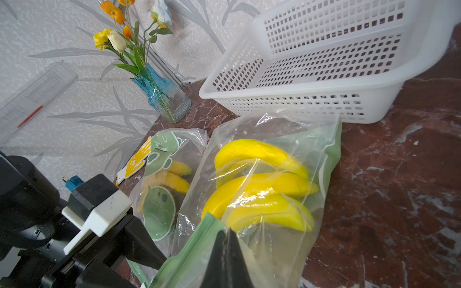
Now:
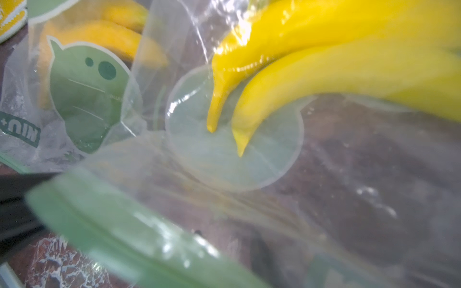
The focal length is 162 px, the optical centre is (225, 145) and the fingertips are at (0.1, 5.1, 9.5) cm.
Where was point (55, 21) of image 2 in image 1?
[151, 177]
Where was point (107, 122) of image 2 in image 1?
[160, 221]
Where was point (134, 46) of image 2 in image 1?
[177, 185]
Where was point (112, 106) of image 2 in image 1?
[163, 214]
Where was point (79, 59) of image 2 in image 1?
[156, 193]
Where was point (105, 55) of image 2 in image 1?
[164, 191]
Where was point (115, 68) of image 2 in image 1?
[167, 196]
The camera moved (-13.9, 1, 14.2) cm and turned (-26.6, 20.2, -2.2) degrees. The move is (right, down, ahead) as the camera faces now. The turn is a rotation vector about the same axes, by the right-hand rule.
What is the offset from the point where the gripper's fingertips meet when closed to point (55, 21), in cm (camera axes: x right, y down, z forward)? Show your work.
Match in image 1: (151, 177)
Lens distortion: small, but non-square pixels can throw off triangulation
Depth ≈ 15.6 cm
Right of the camera ≈ -16.3 cm
Down from the camera ≈ -11.1 cm
From the fingertips = (right, down, depth) − fingertips = (-16.3, -11.1, 15.6) − (0.1, 5.1, 9.5) = (-16.4, -16.2, 6.1) cm
Would the fingertips close on that exact spot? no
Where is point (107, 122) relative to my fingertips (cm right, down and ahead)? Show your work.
Match in image 1: (160, 221)
Lens distortion: small, but non-square pixels can throw off triangulation
Depth ≈ 16.2 cm
Right of the camera = (x − centre x) × depth / focal length = (107 − 225) × 16.2 / 162 = -11.8 cm
Down from the camera = (y − centre y) × depth / focal length = (122 − 145) × 16.2 / 162 = -2.3 cm
From the fingertips = (right, down, depth) − fingertips = (-11.8, -2.3, 16.2) − (0.1, 5.1, 9.5) = (-11.9, -7.4, 6.7) cm
Would the fingertips close on that exact spot? no
